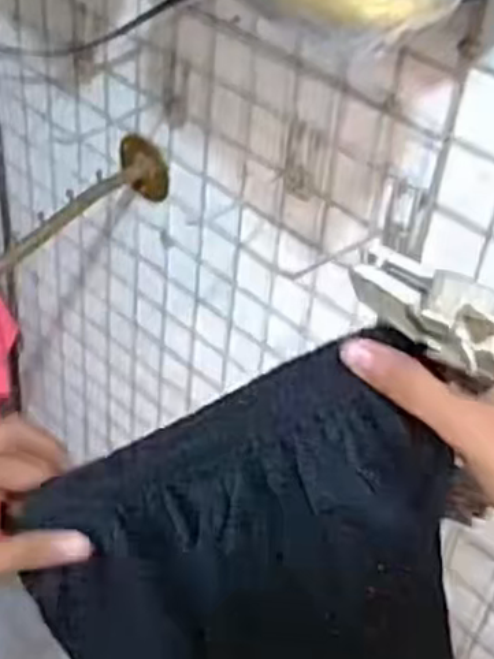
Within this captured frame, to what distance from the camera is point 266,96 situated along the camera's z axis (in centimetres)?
84.2

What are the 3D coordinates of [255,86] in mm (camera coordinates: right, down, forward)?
(6, -208, 845)

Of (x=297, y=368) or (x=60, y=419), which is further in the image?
(x=60, y=419)

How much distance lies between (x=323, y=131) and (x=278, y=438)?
44.8 cm

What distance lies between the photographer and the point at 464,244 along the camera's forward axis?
0.76 meters

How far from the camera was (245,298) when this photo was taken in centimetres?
99.1

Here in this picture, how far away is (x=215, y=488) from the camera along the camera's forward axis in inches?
17.47

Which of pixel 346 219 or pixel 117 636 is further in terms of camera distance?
pixel 346 219

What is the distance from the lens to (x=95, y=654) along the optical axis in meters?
0.50

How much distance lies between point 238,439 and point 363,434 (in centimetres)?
5.7

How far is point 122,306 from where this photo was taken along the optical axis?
118.0 cm

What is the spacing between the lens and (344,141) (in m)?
0.81

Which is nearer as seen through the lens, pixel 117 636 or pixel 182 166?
pixel 117 636

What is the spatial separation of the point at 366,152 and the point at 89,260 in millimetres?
489

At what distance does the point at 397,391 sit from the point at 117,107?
0.69 m

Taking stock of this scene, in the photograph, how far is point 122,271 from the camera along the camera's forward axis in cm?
114.3

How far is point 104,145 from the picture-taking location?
1.04 meters

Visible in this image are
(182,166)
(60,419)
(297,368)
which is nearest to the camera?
(297,368)

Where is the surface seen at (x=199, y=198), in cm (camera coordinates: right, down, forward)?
(-4.9, -13.0, 97.6)

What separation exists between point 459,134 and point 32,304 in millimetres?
779

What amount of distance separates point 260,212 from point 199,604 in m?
0.50

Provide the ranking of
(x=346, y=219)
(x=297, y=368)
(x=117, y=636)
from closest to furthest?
(x=297, y=368)
(x=117, y=636)
(x=346, y=219)

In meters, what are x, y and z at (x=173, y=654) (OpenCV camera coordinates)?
(-0.039, 0.170, 0.501)
